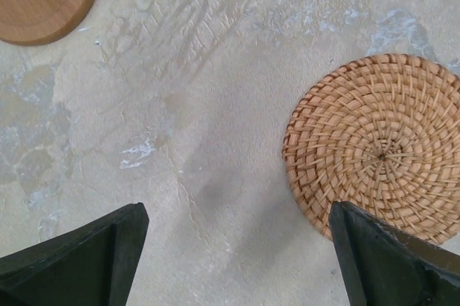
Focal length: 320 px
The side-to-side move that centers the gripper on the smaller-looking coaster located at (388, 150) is 8 cm to the right.
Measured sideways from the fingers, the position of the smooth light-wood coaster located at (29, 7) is 13 cm to the left.
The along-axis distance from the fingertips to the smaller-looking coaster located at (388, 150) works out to 3 cm.
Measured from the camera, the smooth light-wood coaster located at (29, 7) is 19 cm away.
